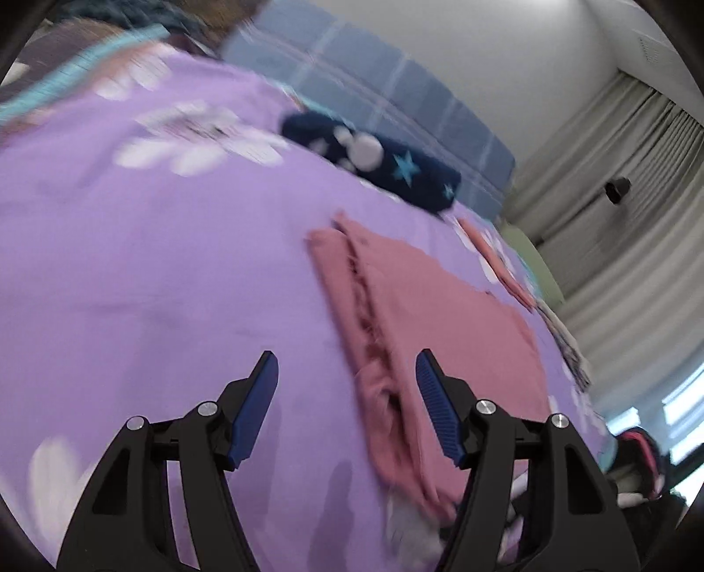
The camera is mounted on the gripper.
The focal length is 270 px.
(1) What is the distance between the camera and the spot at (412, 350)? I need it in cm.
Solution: about 20.7 centimeters
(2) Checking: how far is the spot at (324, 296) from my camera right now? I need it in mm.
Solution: about 199 millimeters
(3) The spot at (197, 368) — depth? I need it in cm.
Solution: about 11.7 centimeters
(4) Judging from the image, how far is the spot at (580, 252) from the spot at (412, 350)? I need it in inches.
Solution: about 58.8 inches
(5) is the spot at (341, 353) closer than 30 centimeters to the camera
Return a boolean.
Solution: true
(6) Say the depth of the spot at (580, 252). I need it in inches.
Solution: about 42.0 inches
